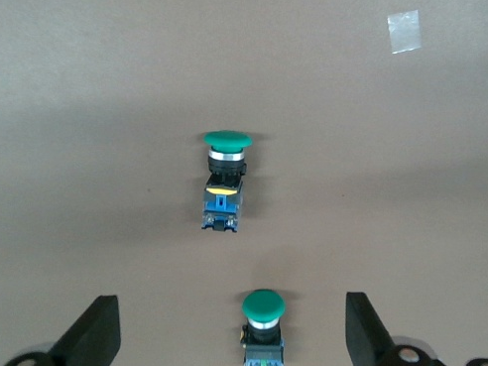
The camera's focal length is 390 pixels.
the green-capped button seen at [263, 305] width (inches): 1.5
